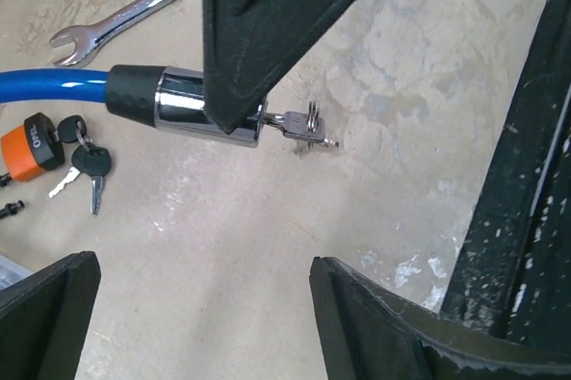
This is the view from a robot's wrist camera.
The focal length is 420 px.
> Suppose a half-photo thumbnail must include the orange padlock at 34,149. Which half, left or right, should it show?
left
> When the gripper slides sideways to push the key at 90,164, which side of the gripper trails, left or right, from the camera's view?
right
